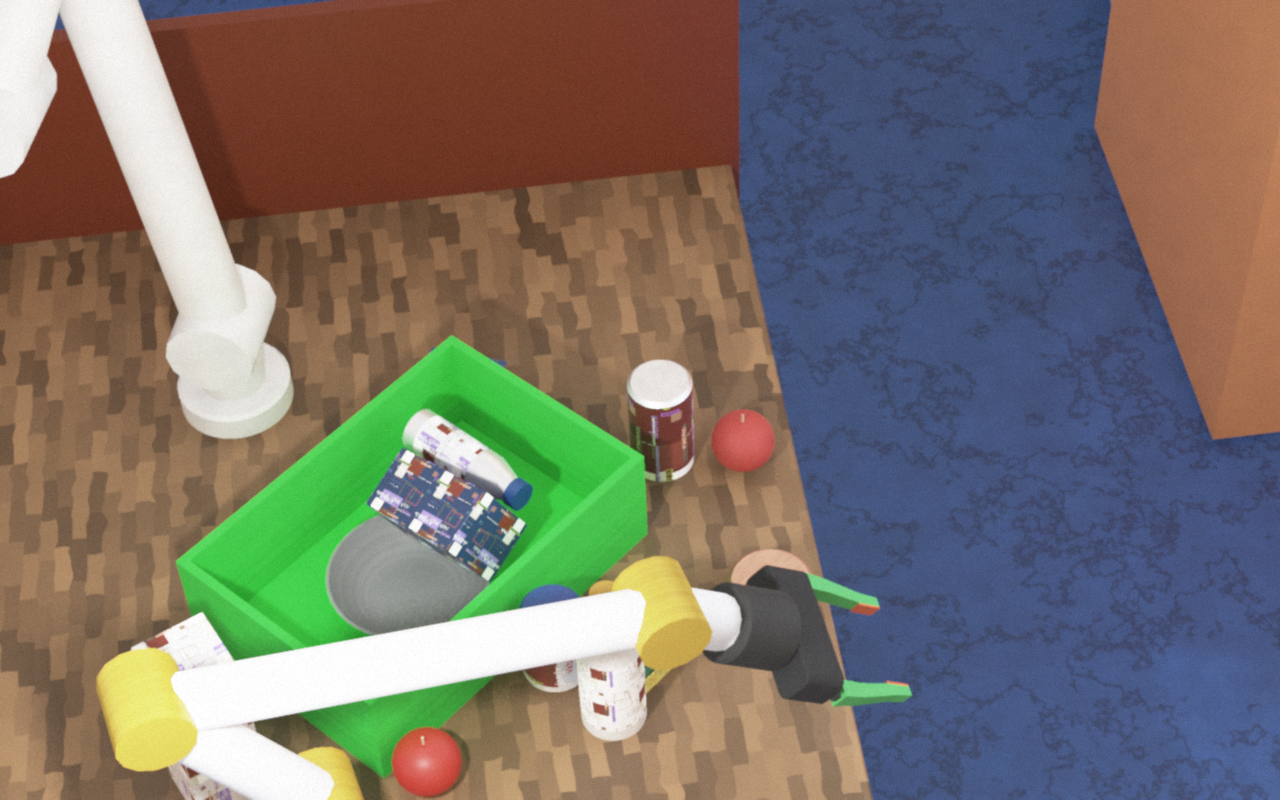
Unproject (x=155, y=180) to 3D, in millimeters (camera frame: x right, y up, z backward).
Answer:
(-464, 210, -2339)

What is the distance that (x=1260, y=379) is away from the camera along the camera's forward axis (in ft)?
10.926

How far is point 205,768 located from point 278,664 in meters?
0.108

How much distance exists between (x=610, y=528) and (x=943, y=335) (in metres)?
1.275

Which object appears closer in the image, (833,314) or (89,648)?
(89,648)

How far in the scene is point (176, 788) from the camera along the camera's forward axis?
229.0cm

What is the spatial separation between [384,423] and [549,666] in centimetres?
32.7

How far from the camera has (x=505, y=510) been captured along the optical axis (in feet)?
7.726

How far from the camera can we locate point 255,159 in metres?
2.743

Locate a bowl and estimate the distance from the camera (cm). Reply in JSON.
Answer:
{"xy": [395, 581], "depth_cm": 243.7}

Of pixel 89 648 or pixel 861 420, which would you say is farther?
pixel 861 420

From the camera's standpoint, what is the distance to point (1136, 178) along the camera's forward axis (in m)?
3.647

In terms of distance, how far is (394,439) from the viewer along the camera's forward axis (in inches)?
98.37

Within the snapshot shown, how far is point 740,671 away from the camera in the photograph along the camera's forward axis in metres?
2.358

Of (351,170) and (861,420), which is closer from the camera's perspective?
(351,170)

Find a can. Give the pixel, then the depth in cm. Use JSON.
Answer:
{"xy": [661, 418], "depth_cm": 244.3}

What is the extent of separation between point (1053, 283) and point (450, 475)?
152.6 cm

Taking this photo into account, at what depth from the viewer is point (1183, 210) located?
3.426 m

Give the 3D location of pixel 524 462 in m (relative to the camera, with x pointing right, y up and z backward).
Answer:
(-0.120, -0.065, -2.541)
